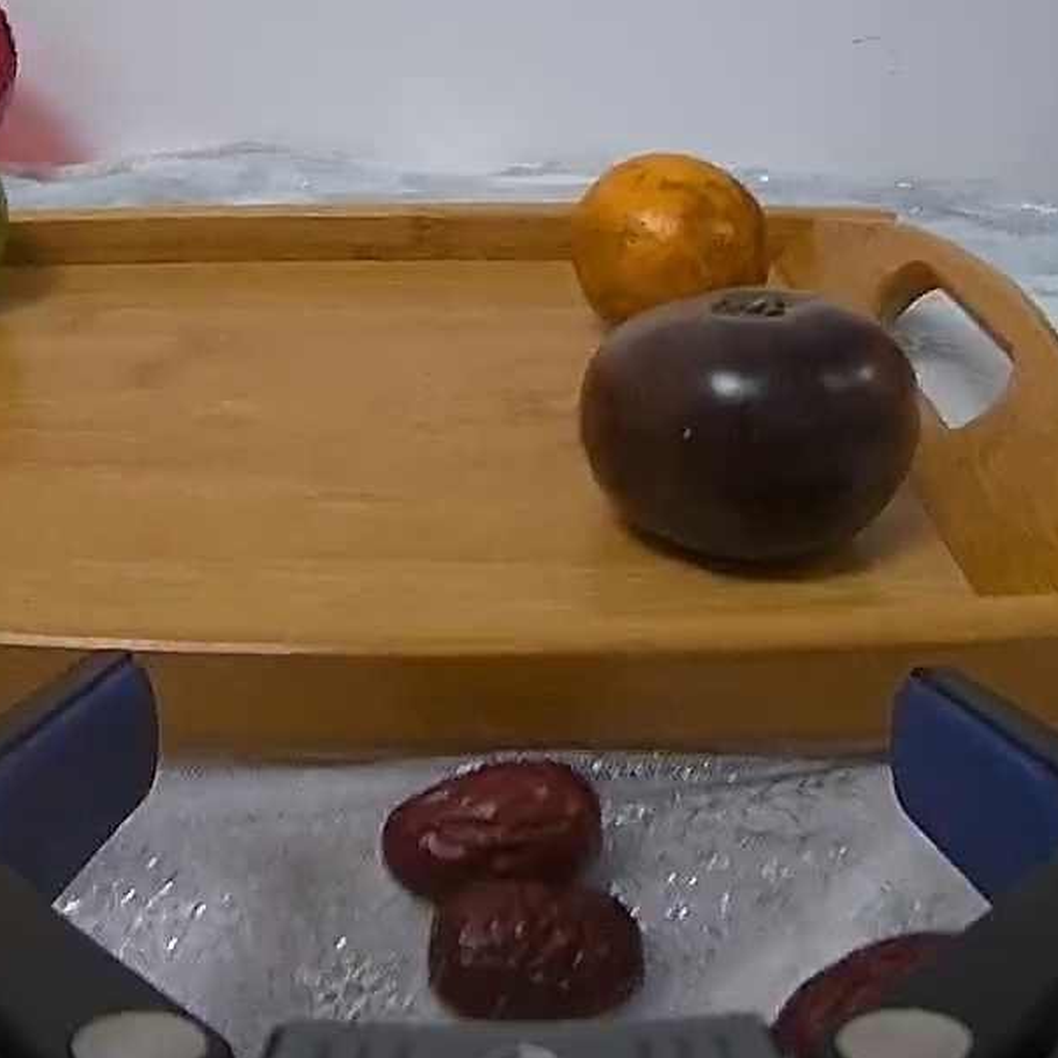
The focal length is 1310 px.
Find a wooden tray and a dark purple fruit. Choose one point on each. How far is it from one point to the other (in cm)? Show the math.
Wooden tray: at (264, 450), depth ≈ 29.2 cm
Dark purple fruit: at (742, 419), depth ≈ 22.7 cm
Offset in the image plane ≈ 9.8 cm
Depth offset = 29.2 - 22.7 = 6.5 cm
Total distance = √(offset in the image plane² + depth offset²) = √(9.8² + 6.5²) = 11.8 cm
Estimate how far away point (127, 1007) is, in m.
0.060
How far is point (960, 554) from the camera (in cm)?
24.8
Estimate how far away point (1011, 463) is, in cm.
25.2
